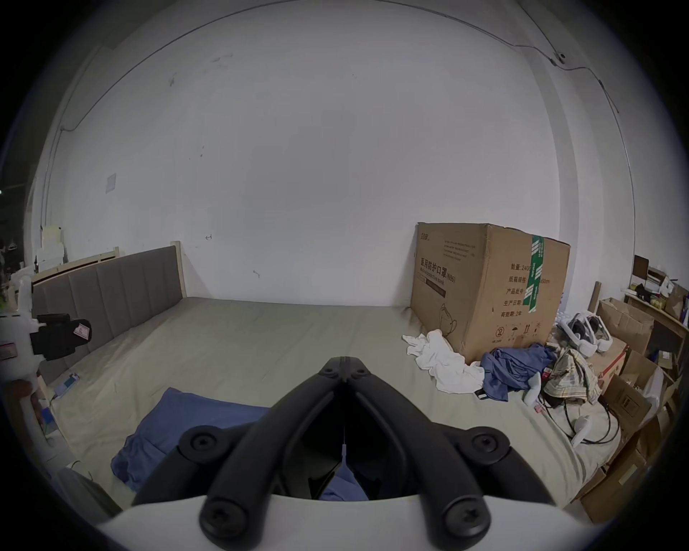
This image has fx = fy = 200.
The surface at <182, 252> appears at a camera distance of 110 centimetres.
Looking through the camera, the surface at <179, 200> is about 101 centimetres away.
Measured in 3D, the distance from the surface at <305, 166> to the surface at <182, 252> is 100 centimetres.
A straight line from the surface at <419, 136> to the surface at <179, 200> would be 156 centimetres long.
